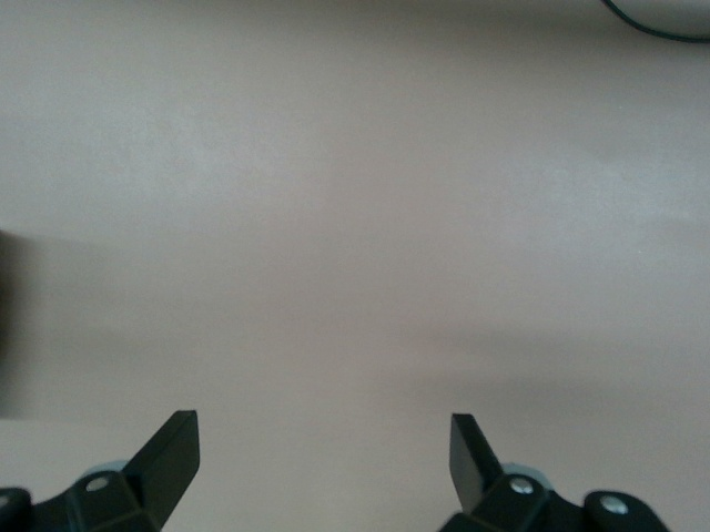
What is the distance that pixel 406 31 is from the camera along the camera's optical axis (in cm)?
54.8

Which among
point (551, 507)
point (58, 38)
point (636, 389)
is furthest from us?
point (636, 389)

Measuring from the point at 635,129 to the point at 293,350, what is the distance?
0.54 metres

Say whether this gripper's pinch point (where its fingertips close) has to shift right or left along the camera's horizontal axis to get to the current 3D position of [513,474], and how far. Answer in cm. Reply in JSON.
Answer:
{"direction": "right", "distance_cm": 5.0}

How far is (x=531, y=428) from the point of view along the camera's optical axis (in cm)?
59.2

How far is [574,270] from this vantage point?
577 millimetres

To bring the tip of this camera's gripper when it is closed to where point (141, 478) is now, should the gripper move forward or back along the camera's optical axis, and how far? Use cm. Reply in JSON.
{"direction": "back", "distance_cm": 5.1}

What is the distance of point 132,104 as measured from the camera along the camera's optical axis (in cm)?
54.9

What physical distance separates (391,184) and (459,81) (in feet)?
0.53

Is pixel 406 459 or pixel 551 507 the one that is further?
pixel 406 459

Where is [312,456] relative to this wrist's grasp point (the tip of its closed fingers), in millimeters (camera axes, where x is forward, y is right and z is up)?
(425, -52, -200)

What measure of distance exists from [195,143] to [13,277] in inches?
11.89

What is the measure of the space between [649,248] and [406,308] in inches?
13.36

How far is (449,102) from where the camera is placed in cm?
55.6

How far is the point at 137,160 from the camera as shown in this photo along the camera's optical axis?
0.56 m

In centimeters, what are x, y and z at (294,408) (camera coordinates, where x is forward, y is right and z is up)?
(58.4, -8.6, -19.2)

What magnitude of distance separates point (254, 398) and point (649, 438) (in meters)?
0.55

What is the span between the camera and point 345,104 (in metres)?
0.55

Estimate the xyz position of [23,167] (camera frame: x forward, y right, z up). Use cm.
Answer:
(55.3, -43.5, 13.0)

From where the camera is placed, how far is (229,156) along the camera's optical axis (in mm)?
557

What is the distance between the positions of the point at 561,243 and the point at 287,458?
1.555ft

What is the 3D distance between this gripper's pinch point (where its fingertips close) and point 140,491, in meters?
0.07

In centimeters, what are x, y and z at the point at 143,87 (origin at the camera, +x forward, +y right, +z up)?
(54.8, -27.6, 23.3)

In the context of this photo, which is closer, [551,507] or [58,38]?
[551,507]

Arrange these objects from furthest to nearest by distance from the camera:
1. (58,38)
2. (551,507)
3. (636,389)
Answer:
(636,389) → (58,38) → (551,507)

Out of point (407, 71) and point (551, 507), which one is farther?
point (407, 71)

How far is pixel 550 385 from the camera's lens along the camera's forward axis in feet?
1.93
